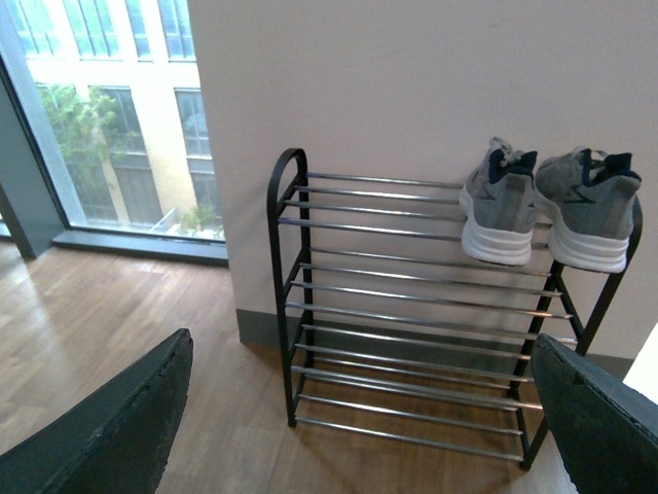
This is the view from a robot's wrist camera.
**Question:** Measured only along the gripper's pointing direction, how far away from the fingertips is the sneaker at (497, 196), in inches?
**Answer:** 15.0

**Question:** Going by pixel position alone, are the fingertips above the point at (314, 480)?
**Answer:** yes

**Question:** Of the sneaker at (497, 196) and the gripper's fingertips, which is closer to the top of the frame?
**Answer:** the sneaker at (497, 196)

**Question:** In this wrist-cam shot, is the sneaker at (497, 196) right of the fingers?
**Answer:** yes

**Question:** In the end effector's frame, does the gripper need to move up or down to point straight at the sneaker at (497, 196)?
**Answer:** down

